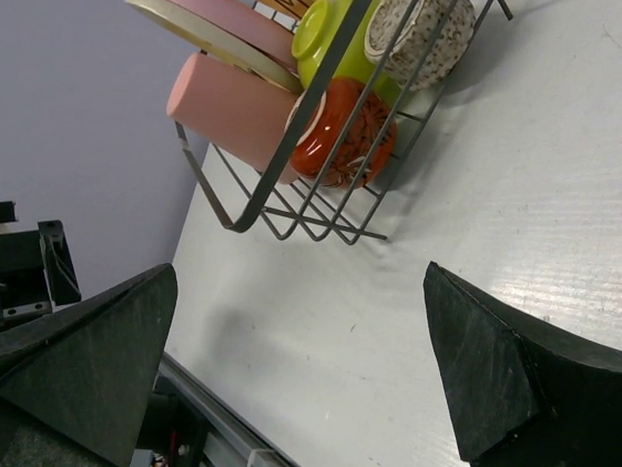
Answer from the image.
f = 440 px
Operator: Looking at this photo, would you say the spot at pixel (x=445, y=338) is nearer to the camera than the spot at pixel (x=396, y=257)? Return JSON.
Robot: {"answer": true}
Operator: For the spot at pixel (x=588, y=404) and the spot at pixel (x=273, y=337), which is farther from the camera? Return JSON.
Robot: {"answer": "spot at pixel (x=273, y=337)"}
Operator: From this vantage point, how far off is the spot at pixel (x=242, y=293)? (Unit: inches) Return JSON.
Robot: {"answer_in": 19.9}
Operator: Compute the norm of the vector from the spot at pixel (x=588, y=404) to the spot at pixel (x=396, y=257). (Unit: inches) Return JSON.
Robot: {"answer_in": 9.9}
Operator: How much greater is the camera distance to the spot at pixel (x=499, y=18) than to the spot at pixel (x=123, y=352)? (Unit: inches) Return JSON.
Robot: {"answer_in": 7.2}
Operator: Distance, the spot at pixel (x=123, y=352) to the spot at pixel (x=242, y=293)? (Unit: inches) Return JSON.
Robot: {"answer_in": 15.6}
